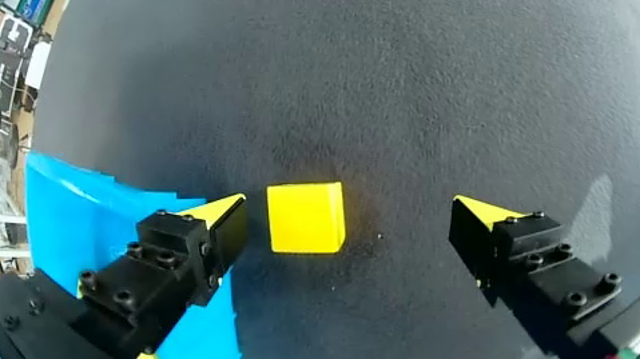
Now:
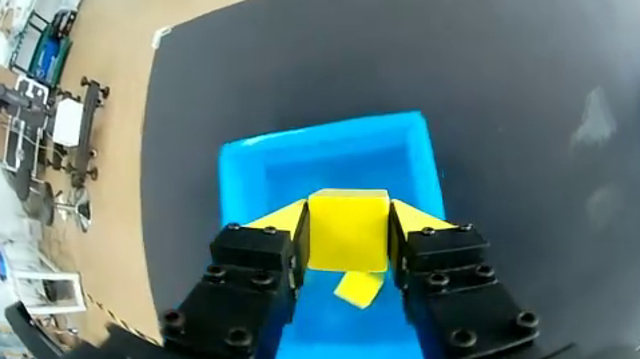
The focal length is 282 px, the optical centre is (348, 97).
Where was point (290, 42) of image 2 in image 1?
[145, 14]
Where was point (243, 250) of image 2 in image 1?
on the gripper
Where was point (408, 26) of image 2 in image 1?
[281, 0]
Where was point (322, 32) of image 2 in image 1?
[176, 3]
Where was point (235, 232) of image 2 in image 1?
on the gripper
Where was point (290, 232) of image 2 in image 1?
on the gripper
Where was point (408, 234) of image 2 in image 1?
on the gripper
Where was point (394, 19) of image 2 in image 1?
out of view
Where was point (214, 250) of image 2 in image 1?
on the gripper
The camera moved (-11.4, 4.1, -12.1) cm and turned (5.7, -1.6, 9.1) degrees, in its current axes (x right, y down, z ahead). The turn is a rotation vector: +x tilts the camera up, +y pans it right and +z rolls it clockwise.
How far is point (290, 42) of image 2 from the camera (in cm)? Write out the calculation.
Match in image 1: (145, 14)
Lens distortion: too large to triangulate
Depth: about 32.5 cm
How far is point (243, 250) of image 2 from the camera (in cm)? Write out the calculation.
Match in image 1: it moves with the camera, so can't triangulate
Depth: about 7.0 cm
